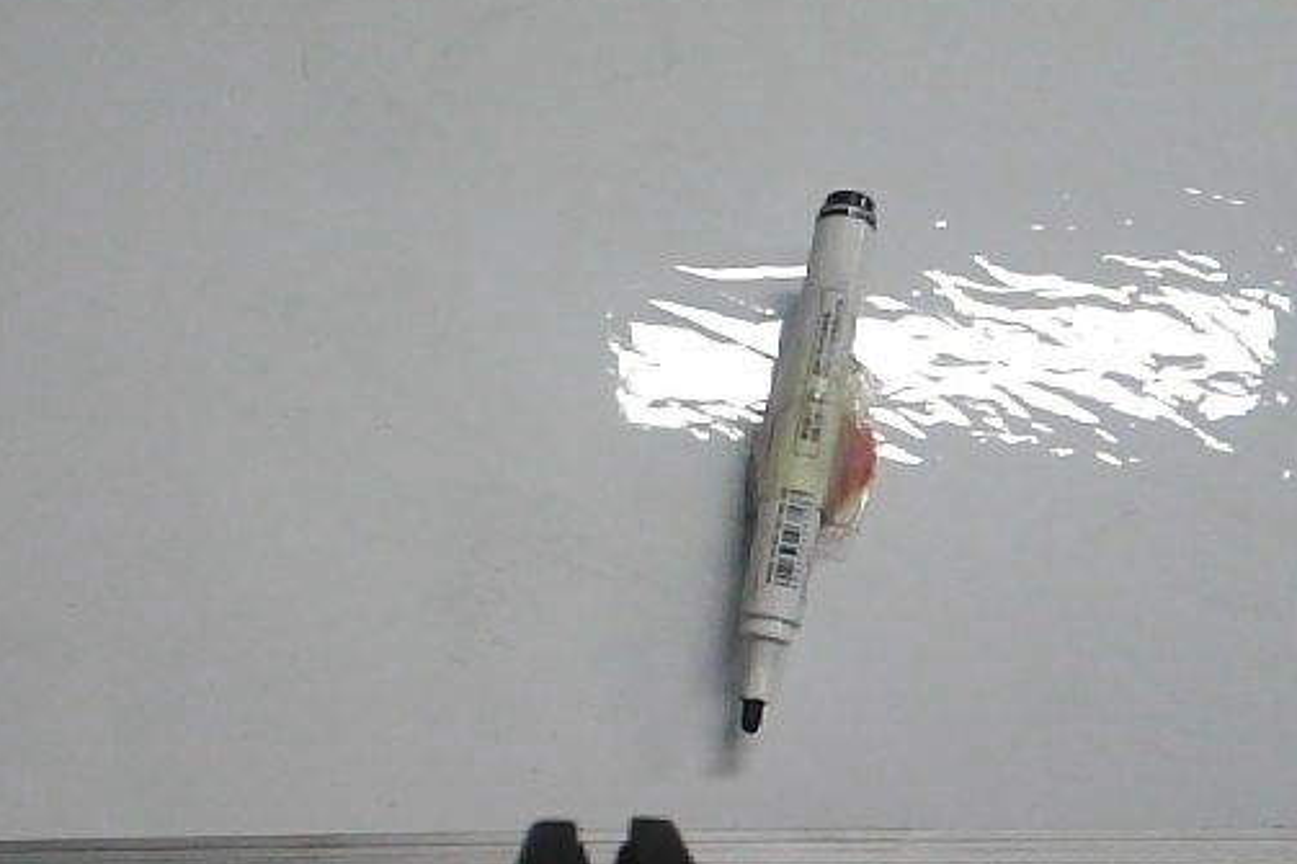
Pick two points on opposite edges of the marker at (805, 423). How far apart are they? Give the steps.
True size ≈ 12.6 cm
Edge pixels: (740, 686), (863, 193)
Size in the image = √((863 − 740)² + (686 − 193)²) = 508 px
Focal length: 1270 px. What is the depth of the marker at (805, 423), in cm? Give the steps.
Depth = focal length × true size / size in the image = 1270 × 12.6 / 508 = 31.5 cm
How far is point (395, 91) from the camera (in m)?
0.356
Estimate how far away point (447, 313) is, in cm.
33.5
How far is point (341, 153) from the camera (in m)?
0.349
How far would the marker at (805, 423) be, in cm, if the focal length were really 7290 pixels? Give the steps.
Depth = focal length × true size / size in the image = 7290 × 12.6 / 508 = 180.8 cm
